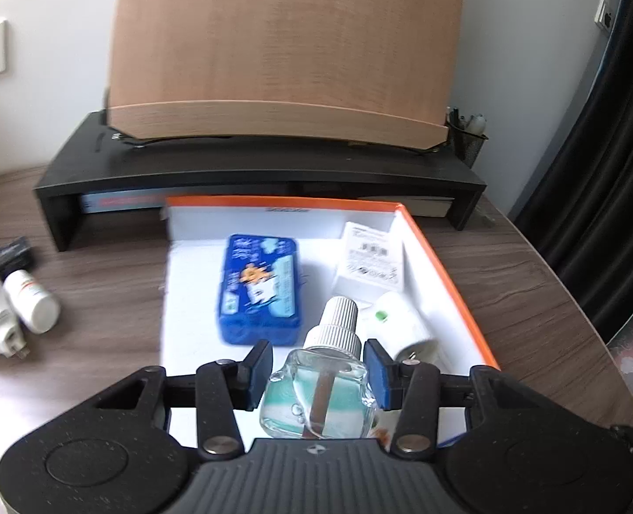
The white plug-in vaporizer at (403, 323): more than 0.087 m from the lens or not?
yes
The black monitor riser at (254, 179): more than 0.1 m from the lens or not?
yes
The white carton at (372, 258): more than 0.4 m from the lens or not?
no
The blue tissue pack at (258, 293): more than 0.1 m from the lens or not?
yes
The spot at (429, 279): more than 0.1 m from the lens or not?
yes
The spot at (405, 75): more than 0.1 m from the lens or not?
yes
